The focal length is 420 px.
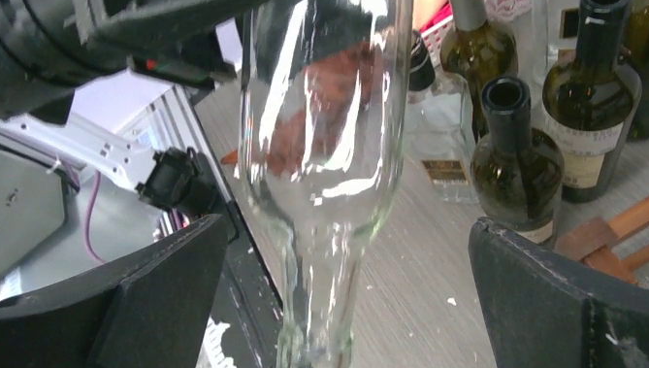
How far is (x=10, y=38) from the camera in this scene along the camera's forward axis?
18.0 cm

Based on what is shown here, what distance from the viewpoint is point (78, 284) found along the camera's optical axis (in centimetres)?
8.9

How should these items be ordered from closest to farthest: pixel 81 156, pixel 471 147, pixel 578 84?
pixel 578 84, pixel 471 147, pixel 81 156

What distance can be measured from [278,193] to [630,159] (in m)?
0.491

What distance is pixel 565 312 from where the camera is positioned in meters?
0.079

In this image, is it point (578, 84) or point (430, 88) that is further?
point (430, 88)

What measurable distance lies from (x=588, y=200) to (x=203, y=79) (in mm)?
450

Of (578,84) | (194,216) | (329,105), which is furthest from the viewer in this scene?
(194,216)

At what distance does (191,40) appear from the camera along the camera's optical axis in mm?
176

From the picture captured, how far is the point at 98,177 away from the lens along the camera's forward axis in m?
0.890

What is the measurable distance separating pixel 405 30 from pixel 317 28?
0.032 metres

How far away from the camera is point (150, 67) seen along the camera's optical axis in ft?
0.534

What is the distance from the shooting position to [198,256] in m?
0.126

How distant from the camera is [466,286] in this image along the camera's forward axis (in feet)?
1.619

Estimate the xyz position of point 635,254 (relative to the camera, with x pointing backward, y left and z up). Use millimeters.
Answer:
(-400, -314, -72)

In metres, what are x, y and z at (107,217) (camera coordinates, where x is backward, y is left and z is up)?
(-0.829, 0.413, -0.062)

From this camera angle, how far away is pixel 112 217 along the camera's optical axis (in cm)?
82.3

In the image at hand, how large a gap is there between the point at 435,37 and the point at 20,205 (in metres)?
0.934

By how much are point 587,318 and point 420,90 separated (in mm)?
324

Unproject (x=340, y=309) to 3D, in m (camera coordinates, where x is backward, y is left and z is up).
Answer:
(-0.154, -0.006, -0.045)

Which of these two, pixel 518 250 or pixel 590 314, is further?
pixel 518 250

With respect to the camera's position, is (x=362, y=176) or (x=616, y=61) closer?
(x=362, y=176)

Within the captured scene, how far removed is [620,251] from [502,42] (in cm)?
26.3
